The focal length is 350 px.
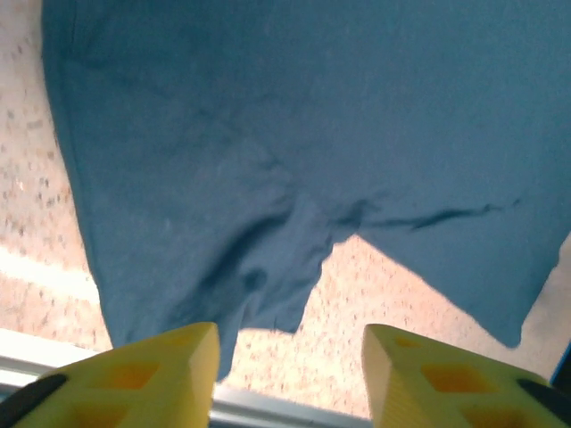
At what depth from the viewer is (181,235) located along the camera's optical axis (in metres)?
0.22

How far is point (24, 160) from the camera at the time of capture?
0.17 meters

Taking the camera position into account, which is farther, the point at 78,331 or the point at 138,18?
the point at 78,331

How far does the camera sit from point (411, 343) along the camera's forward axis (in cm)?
7.7

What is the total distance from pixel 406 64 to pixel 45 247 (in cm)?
27.5

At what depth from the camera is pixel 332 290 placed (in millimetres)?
293

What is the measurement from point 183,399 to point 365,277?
10.37 inches

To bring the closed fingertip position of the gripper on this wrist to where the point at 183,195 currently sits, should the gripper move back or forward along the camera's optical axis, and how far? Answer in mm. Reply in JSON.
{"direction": "forward", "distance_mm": 117}

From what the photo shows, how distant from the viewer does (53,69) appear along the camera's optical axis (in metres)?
0.16

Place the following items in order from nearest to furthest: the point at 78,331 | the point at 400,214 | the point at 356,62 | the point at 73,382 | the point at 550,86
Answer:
the point at 73,382 < the point at 78,331 < the point at 356,62 < the point at 400,214 < the point at 550,86

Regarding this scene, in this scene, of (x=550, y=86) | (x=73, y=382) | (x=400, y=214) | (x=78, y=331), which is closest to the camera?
(x=73, y=382)

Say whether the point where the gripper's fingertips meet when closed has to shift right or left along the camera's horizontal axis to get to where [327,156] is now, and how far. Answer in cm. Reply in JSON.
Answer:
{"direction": "right", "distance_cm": 2.9}

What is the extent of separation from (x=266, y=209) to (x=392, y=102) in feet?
0.43

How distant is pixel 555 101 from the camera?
1.280 ft

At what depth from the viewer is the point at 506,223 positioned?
40.3 centimetres

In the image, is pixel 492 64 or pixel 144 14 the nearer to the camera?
pixel 144 14

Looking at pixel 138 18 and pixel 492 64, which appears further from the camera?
pixel 492 64

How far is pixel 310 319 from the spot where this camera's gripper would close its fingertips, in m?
0.20

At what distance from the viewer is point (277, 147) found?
231mm

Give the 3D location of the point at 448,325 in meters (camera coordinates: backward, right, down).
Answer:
(-0.397, 0.188, 0.128)

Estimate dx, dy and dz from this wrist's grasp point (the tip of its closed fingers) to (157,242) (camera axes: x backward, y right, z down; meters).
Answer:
(-0.117, -0.079, -0.016)

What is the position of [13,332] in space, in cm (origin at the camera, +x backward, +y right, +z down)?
(-18.5, -14.7, 6.4)

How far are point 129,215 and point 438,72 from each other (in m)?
0.27

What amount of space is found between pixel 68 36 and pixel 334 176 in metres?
0.18

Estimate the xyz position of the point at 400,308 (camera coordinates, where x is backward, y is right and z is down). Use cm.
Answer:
(-34.4, 11.4, 9.4)

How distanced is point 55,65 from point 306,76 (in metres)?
0.14

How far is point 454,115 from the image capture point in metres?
0.31
